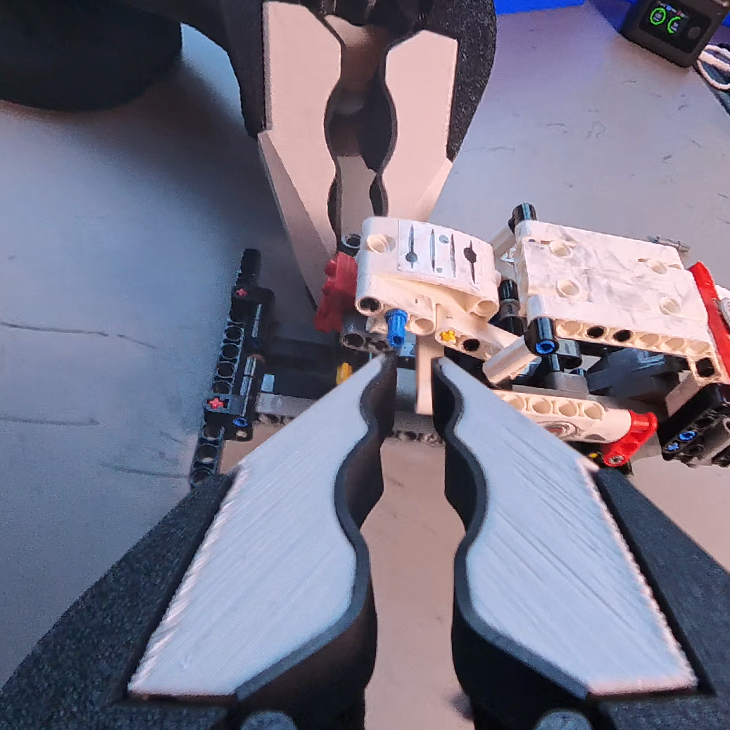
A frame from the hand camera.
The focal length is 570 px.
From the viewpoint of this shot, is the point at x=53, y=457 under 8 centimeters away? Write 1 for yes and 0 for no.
0
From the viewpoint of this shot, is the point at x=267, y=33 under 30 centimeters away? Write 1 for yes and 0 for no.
1
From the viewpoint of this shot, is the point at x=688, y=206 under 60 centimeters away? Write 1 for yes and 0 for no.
1
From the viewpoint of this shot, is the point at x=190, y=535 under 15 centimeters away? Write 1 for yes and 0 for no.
1
